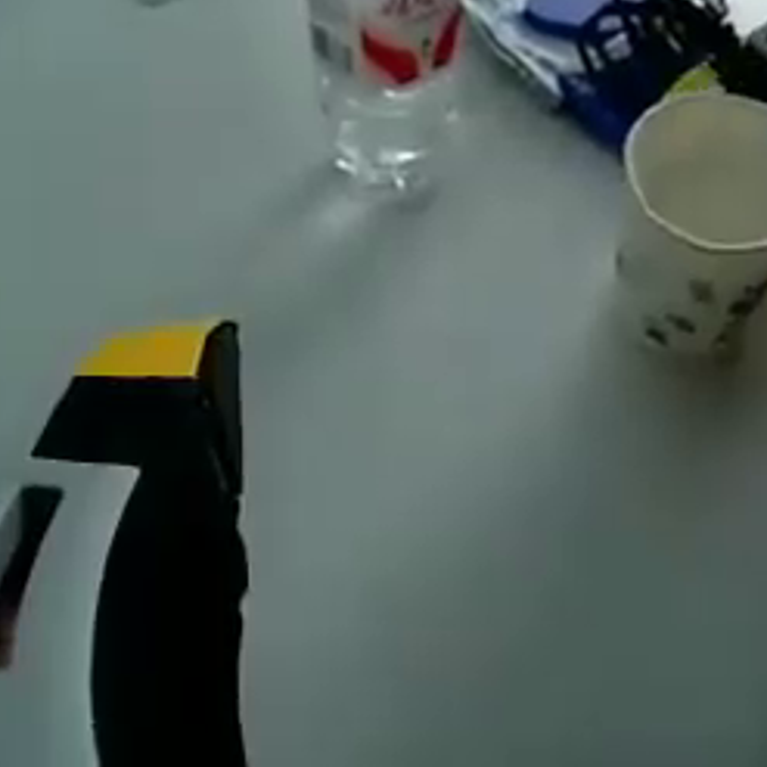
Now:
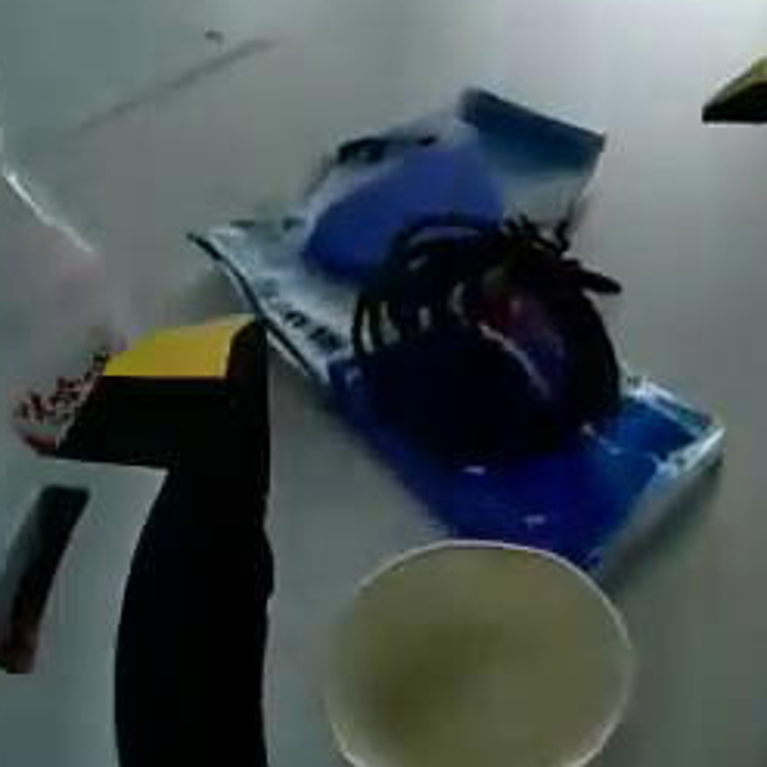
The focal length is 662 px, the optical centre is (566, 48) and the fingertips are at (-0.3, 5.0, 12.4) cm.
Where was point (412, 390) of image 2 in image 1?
[632, 88]
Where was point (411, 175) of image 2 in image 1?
out of view
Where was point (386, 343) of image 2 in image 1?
[614, 60]
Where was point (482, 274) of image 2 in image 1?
[674, 25]
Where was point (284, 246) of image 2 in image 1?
[505, 10]
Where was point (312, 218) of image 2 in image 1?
out of view
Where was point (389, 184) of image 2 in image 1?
out of view
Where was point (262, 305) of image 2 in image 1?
[499, 38]
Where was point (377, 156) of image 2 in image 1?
out of view
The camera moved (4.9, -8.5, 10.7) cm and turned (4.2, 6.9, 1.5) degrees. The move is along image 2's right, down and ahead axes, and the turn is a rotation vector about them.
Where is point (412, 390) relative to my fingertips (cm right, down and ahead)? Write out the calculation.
In image 1: (632, 88)
Lens distortion: too large to triangulate
Depth by eye ≈ 21.9 cm
Right of the camera ≈ -5.8 cm
Down from the camera ≈ 12.8 cm
Offset = (right, down, depth) - fingertips = (-5.8, 12.8, 21.9) - (-0.3, 5.0, 12.4) = (-5.5, 7.8, 9.5) cm
Between the fingers? no
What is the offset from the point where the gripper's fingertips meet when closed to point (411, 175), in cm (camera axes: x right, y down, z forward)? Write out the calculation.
In image 1: out of view, so can't triangulate
Depth by eye ≈ 34.6 cm
Right of the camera ≈ -8.4 cm
Down from the camera ≈ 6.8 cm
Offset = (right, down, depth) - fingertips = (-8.4, 6.8, 34.6) - (-0.3, 5.0, 12.4) = (-8.1, 1.8, 22.2) cm
Between the fingers? no
